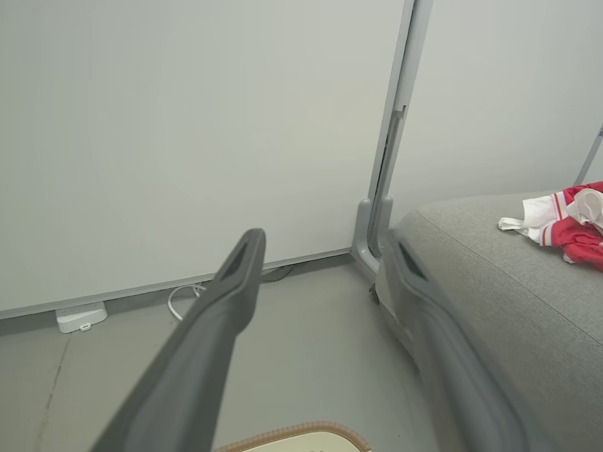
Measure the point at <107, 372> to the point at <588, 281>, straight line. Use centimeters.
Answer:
Around 83.6 centimeters
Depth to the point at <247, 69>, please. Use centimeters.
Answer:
Around 59.9 centimeters
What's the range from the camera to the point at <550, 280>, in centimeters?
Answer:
Around 37.9 centimeters
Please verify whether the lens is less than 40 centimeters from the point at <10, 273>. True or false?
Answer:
False
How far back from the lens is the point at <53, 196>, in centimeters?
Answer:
Around 58.9 centimeters
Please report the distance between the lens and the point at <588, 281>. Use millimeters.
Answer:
Around 365 millimeters
